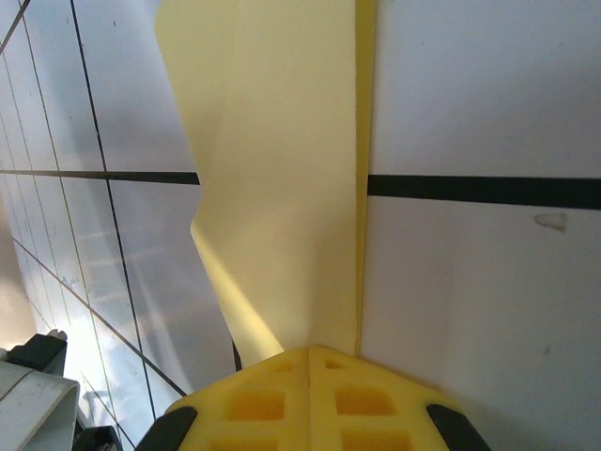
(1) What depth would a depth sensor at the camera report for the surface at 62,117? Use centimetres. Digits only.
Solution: 21.6
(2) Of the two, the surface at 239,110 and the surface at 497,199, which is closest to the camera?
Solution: surface at 497,199
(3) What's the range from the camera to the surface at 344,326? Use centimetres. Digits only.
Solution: 8.2
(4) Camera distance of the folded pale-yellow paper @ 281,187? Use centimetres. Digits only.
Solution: 8.5
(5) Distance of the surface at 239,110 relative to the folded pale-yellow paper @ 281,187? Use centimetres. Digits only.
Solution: 2.2
